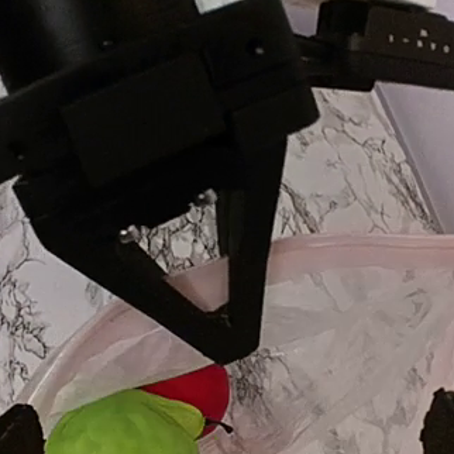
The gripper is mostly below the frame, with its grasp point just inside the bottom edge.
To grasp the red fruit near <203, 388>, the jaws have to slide left.
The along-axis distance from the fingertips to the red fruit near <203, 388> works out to 0.17 m.
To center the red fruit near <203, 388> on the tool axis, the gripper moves 0.02 m to the left and 0.18 m down.
